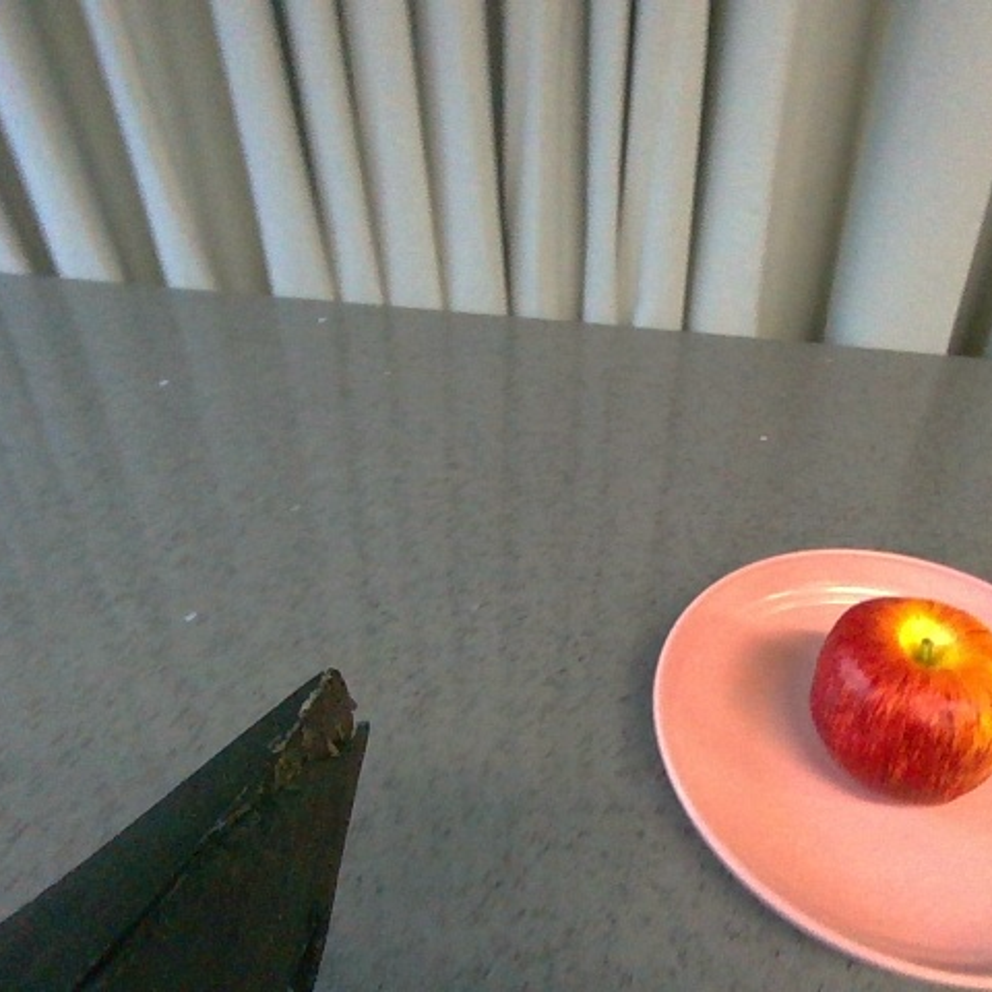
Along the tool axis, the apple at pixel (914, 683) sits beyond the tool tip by 131 millimeters.
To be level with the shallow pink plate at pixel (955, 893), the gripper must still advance 99 millimeters.
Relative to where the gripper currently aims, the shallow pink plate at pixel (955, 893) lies 110 millimeters right and 184 millimeters down.
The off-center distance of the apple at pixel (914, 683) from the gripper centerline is 93 millimeters right.
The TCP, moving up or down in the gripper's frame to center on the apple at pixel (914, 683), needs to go 118 millimeters down.
